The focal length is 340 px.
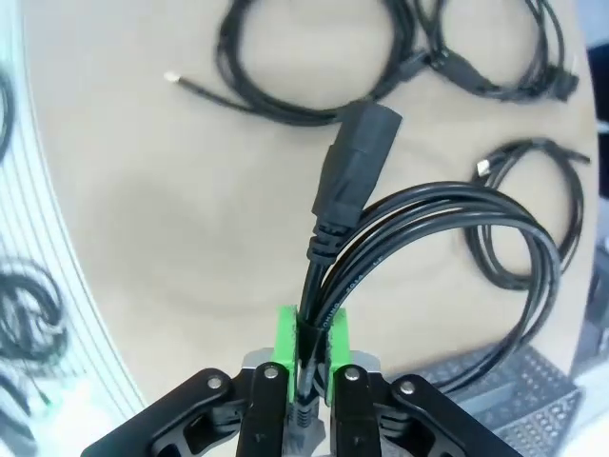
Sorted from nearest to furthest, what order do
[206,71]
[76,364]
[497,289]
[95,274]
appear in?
[206,71]
[95,274]
[497,289]
[76,364]

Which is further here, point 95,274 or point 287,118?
point 95,274

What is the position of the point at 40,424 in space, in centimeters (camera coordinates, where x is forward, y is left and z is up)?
(47.8, 53.8, -38.2)

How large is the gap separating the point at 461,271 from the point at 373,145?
0.269 m

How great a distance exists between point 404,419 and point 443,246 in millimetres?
257

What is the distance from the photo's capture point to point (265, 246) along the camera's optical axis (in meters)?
0.305

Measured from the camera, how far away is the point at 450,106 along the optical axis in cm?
27.7

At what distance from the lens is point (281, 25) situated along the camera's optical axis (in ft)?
0.813

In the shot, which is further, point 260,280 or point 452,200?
point 260,280

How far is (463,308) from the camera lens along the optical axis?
1.121 feet

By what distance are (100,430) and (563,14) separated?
96.7 centimetres

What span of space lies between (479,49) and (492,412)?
340 millimetres

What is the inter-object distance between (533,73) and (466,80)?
0.098m

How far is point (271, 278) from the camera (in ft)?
1.033

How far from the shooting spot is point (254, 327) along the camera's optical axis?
0.329 m

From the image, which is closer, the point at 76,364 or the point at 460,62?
the point at 460,62

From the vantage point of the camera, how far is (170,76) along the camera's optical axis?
0.254m

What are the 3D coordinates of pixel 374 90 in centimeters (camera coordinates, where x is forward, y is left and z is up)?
(25.6, -5.6, 11.6)

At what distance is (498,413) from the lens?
25.8 centimetres

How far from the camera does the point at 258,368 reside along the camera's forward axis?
0.100 metres

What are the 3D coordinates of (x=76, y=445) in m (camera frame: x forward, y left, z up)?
(0.484, 0.448, -0.410)

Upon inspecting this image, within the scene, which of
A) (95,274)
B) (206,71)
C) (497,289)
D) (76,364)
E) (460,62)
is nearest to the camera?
(460,62)

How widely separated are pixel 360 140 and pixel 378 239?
37 millimetres
